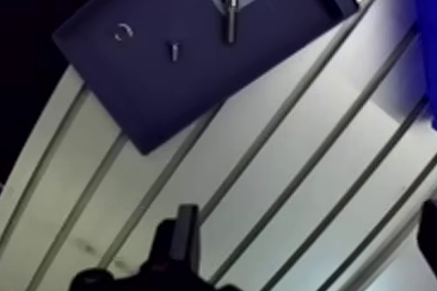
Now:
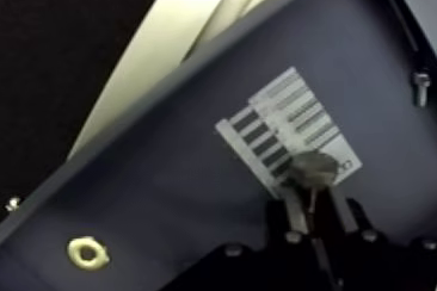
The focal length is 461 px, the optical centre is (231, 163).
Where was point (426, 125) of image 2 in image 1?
out of view
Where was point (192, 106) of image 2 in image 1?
out of view
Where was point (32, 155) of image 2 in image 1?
hidden
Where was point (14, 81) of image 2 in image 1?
[50, 50]
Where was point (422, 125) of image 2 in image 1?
out of view
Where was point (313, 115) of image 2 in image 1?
out of view
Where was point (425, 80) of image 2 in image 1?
out of view
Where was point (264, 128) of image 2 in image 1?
out of view
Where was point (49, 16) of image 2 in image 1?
out of view
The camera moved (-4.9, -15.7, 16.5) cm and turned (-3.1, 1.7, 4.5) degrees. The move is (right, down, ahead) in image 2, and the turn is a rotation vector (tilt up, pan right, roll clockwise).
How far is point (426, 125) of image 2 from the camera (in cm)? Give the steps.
Match in image 1: out of view, so can't triangulate
Depth by eye ≈ 17.5 cm
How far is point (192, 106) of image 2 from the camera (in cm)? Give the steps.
Match in image 1: out of view, so can't triangulate
Depth by eye ≈ 16.4 cm
